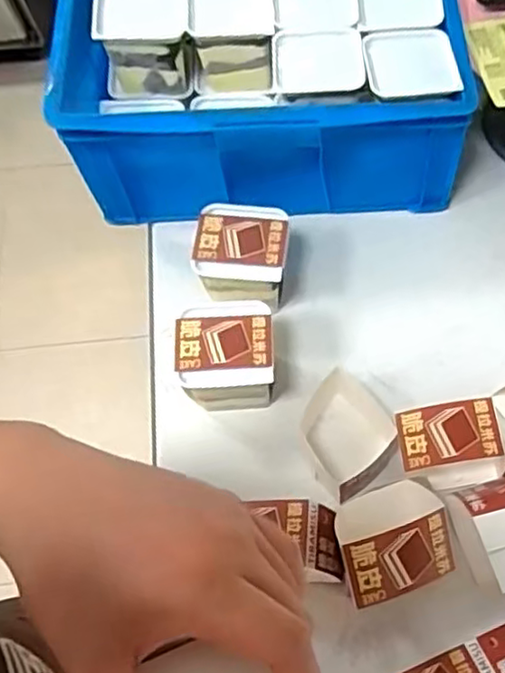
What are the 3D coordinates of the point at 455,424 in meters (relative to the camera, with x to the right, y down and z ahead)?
(0.190, 0.083, 0.578)

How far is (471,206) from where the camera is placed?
2.677 ft

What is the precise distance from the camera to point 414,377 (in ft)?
2.31

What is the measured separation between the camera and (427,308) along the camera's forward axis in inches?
29.37

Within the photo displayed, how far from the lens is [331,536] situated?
56.4 cm

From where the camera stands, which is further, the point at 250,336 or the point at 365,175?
the point at 365,175

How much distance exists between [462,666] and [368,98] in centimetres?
57.4

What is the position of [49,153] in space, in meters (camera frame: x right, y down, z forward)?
(-0.542, -0.485, 2.095)

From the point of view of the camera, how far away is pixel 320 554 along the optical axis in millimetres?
550

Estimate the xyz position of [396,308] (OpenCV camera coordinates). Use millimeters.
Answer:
(171, -28, 752)

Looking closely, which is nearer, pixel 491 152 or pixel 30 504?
pixel 30 504

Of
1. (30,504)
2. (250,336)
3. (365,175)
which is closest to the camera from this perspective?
(30,504)

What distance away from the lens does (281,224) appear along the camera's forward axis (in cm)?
72.8

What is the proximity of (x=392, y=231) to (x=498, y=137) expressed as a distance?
185mm

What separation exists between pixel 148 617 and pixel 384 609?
0.41 m

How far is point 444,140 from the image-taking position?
0.72m

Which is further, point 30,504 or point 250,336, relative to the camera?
point 250,336

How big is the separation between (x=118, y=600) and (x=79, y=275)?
1.77 m

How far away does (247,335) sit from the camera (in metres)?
0.66

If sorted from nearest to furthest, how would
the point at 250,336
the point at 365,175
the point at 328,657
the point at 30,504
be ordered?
1. the point at 30,504
2. the point at 328,657
3. the point at 250,336
4. the point at 365,175

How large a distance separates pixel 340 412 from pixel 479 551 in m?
0.21

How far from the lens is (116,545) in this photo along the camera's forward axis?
0.806 ft

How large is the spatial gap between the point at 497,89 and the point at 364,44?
0.15m
